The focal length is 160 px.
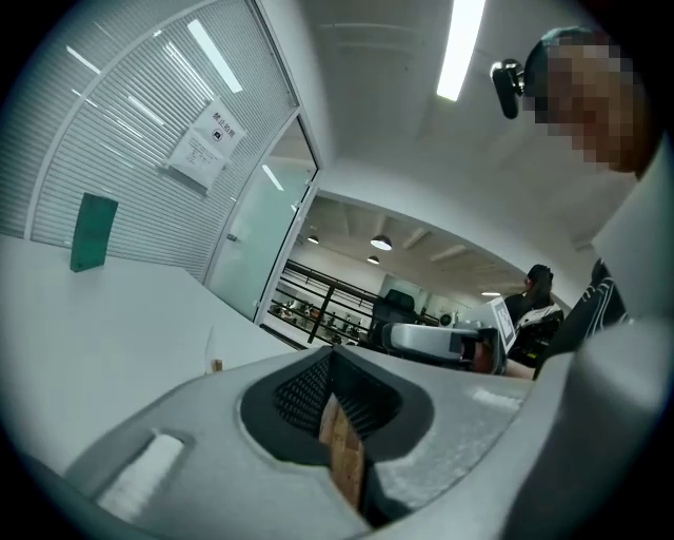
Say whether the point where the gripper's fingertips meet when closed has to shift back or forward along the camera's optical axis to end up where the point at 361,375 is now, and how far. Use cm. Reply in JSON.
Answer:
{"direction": "back", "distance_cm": 3.6}

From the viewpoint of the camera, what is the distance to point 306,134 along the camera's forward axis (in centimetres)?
144.8

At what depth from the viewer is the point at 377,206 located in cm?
204.3

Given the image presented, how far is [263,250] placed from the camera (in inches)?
77.80

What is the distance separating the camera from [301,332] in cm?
230.4

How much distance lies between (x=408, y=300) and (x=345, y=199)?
159.6cm

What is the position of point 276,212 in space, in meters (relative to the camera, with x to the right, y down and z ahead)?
(-0.734, -0.702, 1.900)

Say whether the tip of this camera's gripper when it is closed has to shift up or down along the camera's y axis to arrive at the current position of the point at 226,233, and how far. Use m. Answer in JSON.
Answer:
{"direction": "up", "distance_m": 0.311}

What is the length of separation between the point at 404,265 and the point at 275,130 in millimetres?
5185

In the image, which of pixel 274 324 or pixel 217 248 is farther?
pixel 274 324

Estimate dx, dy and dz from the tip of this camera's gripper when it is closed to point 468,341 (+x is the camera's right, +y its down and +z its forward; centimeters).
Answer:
(14.4, 3.0, 2.9)

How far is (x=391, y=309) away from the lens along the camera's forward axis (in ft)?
5.554

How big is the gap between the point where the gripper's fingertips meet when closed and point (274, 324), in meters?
2.490

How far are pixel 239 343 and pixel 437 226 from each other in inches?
92.27

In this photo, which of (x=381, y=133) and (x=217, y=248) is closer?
(x=217, y=248)

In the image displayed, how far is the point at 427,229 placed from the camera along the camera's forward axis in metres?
2.027

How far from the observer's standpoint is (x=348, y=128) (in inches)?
83.41

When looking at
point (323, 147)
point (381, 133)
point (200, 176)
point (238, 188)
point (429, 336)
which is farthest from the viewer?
point (381, 133)

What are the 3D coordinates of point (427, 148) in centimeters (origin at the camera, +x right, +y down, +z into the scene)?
(151.0, -194.3, 200.5)

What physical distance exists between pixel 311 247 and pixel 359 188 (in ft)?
11.642

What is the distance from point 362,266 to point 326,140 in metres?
3.991

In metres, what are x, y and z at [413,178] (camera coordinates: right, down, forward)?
(1.158, -1.300, 2.008)

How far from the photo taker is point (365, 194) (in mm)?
2077

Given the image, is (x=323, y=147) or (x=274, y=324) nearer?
(x=323, y=147)

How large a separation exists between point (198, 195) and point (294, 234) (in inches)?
52.76

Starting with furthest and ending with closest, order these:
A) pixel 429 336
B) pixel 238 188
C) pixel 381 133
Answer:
pixel 381 133, pixel 238 188, pixel 429 336

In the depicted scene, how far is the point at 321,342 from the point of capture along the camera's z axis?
2.203 meters
